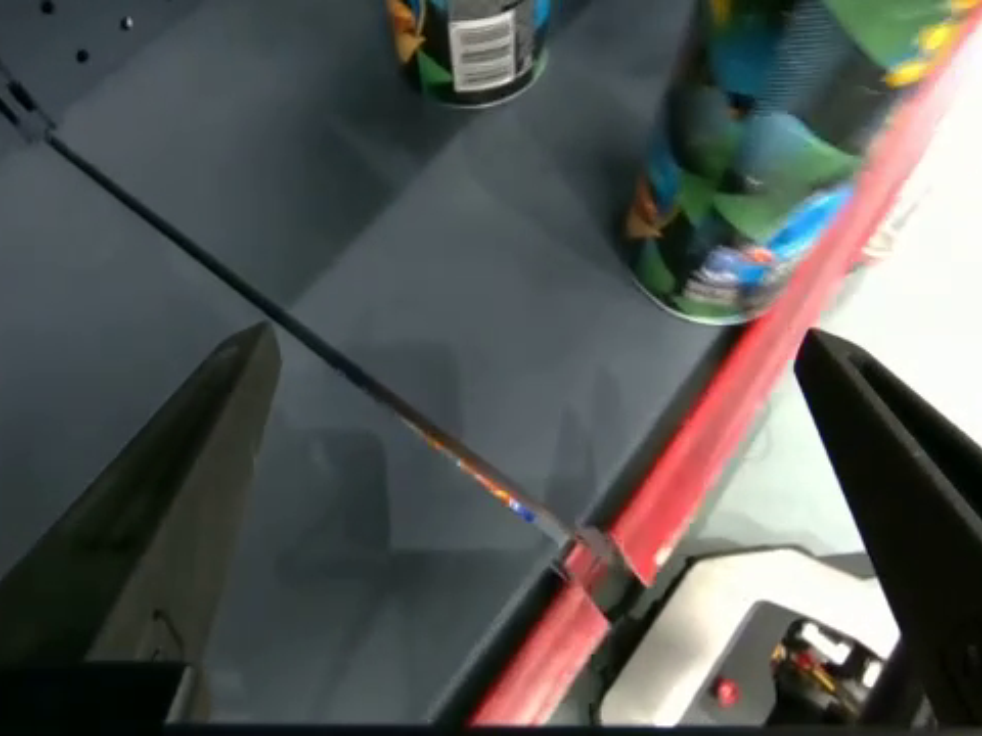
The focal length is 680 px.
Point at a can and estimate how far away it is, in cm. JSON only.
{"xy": [467, 41], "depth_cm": 26.3}
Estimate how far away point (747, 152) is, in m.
0.176
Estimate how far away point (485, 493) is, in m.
0.230
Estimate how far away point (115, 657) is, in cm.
7.1
